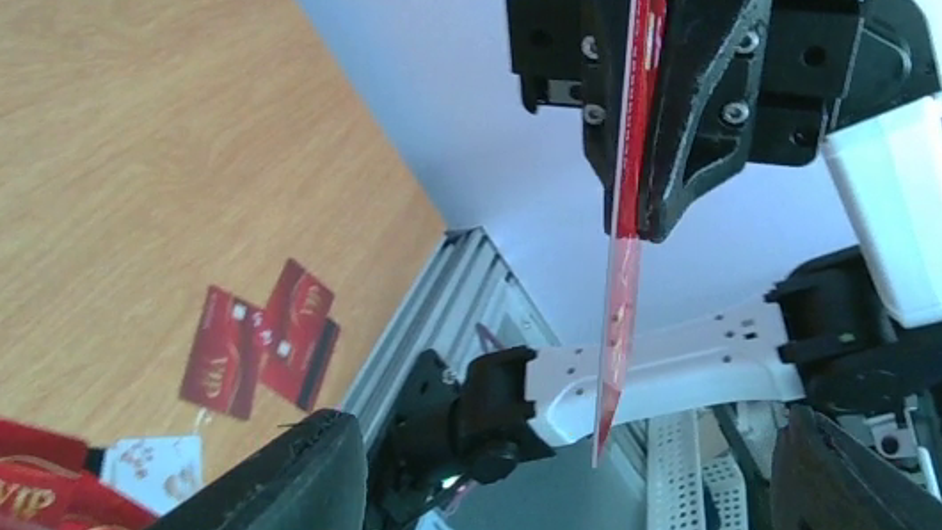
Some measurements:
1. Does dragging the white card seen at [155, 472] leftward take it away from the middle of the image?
yes
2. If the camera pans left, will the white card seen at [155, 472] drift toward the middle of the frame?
yes
